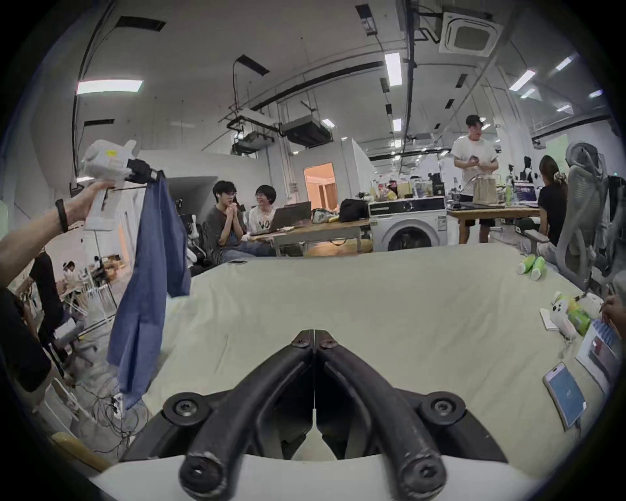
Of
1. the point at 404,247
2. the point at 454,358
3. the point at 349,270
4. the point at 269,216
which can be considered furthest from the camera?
the point at 269,216

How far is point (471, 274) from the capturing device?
526mm

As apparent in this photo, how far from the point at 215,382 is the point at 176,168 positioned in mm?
5120

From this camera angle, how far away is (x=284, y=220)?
1535mm

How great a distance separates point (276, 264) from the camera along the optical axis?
1.161 m

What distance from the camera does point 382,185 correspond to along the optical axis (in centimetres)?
159.7

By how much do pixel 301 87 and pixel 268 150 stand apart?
3250mm

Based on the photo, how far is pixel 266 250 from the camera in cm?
177.6

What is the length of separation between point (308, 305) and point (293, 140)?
592.5 cm

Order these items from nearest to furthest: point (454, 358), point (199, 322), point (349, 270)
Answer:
1. point (454, 358)
2. point (199, 322)
3. point (349, 270)

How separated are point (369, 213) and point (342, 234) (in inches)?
10.50

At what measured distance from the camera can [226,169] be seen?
4.857 metres

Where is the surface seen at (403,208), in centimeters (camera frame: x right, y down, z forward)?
(64.7, -30.0, 120.6)

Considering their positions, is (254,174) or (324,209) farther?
(254,174)

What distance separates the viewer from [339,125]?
673.9cm

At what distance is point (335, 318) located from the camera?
19.02 inches

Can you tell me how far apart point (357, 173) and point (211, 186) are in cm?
470.3

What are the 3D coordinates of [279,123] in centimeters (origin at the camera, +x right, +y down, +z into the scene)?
(-113.0, -427.8, 520.6)

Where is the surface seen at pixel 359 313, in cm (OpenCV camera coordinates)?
(13.1, 17.4, 48.9)

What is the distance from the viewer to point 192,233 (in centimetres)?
292.4

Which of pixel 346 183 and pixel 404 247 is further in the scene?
pixel 346 183

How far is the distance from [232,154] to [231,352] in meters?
6.669

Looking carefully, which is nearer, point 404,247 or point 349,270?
point 349,270
